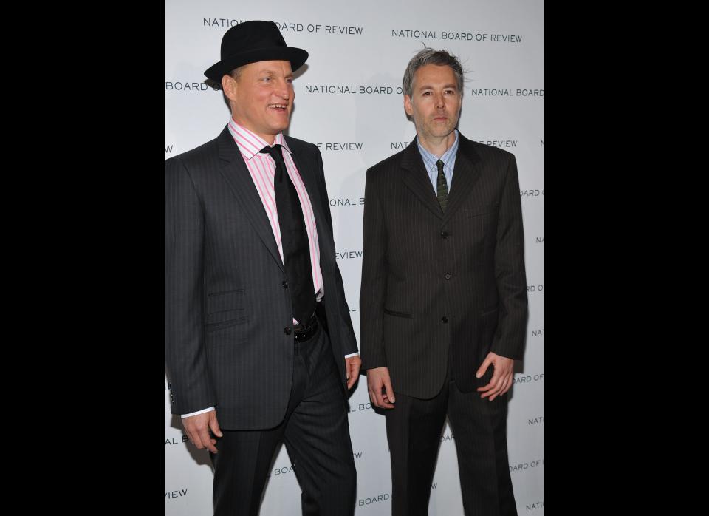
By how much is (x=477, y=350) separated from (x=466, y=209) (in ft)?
1.92

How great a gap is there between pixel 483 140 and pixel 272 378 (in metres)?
1.91

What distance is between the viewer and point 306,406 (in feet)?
7.39

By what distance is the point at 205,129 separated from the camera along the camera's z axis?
2746 mm

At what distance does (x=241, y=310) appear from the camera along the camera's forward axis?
210 cm

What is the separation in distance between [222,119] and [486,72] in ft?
4.90

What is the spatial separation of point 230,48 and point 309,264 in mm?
864

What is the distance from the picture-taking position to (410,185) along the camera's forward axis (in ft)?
8.27

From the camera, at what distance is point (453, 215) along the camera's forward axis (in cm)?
246

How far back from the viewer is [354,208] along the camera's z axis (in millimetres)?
3074

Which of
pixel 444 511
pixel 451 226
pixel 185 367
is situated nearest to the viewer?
pixel 185 367

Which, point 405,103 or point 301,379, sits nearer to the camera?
point 301,379

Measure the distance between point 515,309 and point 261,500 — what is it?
156 cm

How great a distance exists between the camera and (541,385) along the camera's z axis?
11.7 feet

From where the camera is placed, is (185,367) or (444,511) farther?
(444,511)

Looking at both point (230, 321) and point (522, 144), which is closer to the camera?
point (230, 321)

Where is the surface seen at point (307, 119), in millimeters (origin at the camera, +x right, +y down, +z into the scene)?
(-229, -675, 2932)

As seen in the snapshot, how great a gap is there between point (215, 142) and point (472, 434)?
1555 mm

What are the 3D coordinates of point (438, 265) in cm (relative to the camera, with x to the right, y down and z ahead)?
(34, 3, 247)

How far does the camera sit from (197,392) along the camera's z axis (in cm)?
201

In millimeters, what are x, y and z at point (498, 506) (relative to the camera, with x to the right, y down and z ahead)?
(598, 1030, 2490)

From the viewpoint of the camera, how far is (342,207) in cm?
305

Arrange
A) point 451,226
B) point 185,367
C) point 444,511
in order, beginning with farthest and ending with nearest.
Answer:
point 444,511 → point 451,226 → point 185,367
